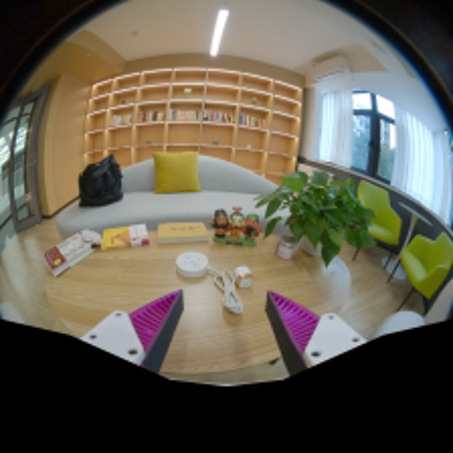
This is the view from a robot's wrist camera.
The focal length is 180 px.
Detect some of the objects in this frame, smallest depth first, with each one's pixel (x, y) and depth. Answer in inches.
- white power cable: [223, 282]; 19.1 in
- green potted plant: [324, 211]; 19.4 in
- white round power strip: [189, 263]; 20.3 in
- yellow book: [120, 237]; 23.7 in
- white jar: [286, 247]; 24.1 in
- colorful figurine: [237, 221]; 26.4 in
- colorful figurine: [221, 219]; 26.5 in
- colorful figurine: [251, 223]; 26.5 in
- yellow book: [166, 231]; 27.0 in
- black bag: [100, 185]; 37.1 in
- yellow pillow: [174, 172]; 54.5 in

